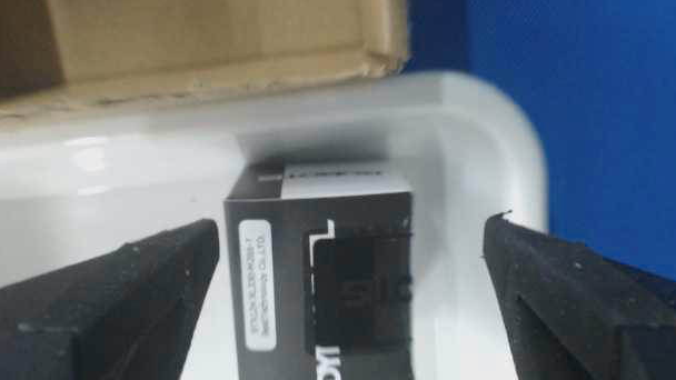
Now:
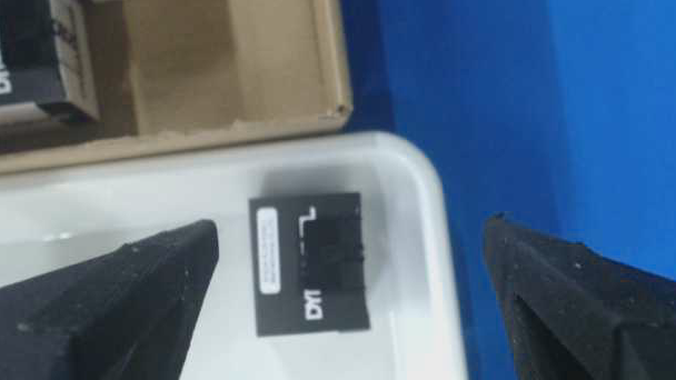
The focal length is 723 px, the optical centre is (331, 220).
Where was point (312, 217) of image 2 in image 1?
[331, 234]
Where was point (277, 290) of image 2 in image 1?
[271, 346]
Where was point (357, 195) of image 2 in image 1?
[406, 195]
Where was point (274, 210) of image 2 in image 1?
[266, 224]
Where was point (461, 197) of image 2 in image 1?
[562, 151]
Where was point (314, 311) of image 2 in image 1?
[329, 377]
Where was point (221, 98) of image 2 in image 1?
out of view
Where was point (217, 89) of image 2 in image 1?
out of view
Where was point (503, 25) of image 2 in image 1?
out of view
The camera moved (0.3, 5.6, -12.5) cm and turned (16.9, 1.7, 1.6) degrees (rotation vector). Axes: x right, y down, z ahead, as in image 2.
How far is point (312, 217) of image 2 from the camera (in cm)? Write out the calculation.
Match in image 1: (331, 234)
Lens distortion: small
Without the rotation = (331, 234) rotated by (-16.9, -1.7, -1.6) degrees = (312, 455)
Parallax in y = 455 - 217 = 238 px
Pixels from centre = 455 - 220 = 235 px
Depth = (focal length * move down - pixels from centre * move ahead) / parallax = (723 * 5.6 - 235 * (-12.5)) / 238 = (4048.8 - (-2937.5)) / 238 = 6986.3 / 238 = 29.4 cm
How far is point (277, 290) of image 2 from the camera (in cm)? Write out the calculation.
Match in image 1: (271, 346)
Lens distortion: small
Without the rotation = (271, 346) rotated by (-16.9, -1.7, -1.6) degrees = (249, 588)
Parallax in y = 588 - 290 = 298 px
Pixels from centre = 588 - 220 = 368 px
Depth = (focal length * move down - pixels from centre * move ahead) / parallax = (723 * 5.6 - 368 * (-12.5)) / 298 = (4048.8 - (-4600)) / 298 = 8648.8 / 298 = 29.0 cm
